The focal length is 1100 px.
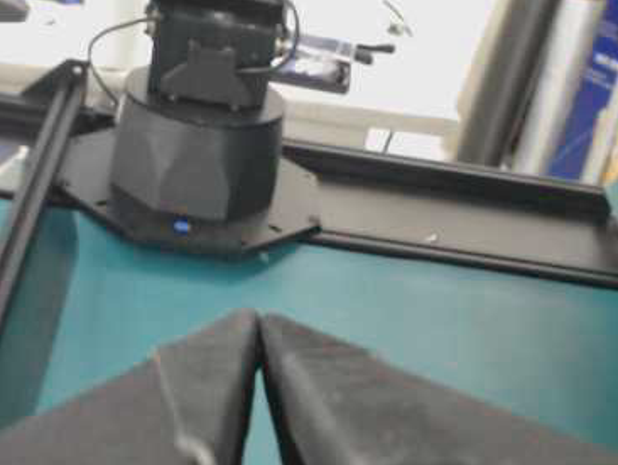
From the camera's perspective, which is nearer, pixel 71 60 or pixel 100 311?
pixel 100 311

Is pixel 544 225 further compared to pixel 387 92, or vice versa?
pixel 387 92

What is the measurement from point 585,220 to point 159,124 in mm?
394

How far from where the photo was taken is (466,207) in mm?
955

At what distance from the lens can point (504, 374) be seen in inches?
28.50

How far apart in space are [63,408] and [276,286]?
2.195 feet

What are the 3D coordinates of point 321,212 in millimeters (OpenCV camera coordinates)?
(10, -16, 900)

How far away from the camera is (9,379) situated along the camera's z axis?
627 mm

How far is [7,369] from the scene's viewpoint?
25.02 inches

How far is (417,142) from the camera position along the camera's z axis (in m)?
1.23

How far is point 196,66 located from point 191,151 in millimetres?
60

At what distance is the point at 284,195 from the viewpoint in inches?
34.66

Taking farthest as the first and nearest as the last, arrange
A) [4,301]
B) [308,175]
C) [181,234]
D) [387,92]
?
[387,92] > [308,175] > [181,234] > [4,301]

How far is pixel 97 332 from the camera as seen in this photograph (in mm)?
687

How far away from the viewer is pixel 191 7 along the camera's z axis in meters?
0.77

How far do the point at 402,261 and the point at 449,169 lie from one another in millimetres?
166

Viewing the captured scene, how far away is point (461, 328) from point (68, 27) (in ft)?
2.09

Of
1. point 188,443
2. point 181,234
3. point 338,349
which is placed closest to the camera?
point 188,443

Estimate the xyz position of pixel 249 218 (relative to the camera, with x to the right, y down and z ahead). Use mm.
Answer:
(-45, -10, 833)

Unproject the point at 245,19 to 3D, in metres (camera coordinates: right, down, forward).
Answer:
(-0.045, -0.149, 0.780)

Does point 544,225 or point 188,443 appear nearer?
point 188,443

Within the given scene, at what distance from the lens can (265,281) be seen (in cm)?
78.1

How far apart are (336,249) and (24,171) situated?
0.793 feet
